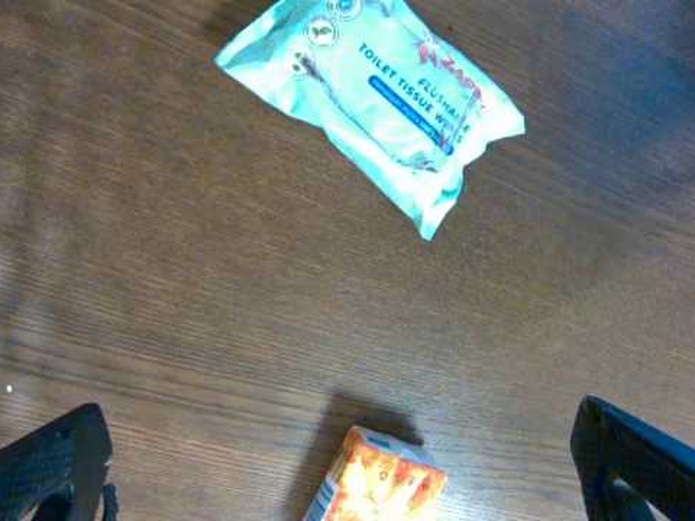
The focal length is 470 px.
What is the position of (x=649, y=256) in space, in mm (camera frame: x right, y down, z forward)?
(183, -2, 284)

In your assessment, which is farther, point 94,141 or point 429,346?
point 429,346

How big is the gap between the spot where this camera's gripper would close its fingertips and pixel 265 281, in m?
0.147

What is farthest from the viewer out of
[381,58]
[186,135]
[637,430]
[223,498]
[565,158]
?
[565,158]

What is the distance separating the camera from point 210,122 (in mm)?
221

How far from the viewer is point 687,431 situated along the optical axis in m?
0.306

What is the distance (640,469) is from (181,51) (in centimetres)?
22.8

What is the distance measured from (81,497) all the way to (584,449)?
0.095 m

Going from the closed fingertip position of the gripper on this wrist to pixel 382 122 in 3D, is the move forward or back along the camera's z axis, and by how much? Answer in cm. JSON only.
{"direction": "forward", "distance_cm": 10.7}

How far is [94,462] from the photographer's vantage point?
8.9cm

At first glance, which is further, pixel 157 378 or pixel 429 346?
pixel 429 346

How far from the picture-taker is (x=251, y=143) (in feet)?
0.742

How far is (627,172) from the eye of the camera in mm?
274

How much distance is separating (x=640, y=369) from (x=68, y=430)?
31.6 cm

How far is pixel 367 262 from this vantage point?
0.804 ft

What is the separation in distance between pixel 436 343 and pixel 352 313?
2.02 inches

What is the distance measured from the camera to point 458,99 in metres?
0.207

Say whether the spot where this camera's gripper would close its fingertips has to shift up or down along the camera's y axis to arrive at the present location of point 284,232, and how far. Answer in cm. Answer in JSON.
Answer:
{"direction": "up", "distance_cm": 4.8}

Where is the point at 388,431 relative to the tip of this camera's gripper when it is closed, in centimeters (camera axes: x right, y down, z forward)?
(2.4, 6.1, 16.3)

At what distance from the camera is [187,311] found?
22.8cm

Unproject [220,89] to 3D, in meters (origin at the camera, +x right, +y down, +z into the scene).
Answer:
(-0.060, -0.081, 0.221)

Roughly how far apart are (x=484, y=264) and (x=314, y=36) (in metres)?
0.146

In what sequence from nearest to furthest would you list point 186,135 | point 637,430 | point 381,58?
point 637,430, point 381,58, point 186,135

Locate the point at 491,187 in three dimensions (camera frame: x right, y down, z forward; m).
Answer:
(0.078, -0.040, 0.256)

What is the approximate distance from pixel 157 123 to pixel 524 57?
0.633 ft

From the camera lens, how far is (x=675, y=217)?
0.936 feet

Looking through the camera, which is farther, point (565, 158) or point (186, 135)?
point (565, 158)
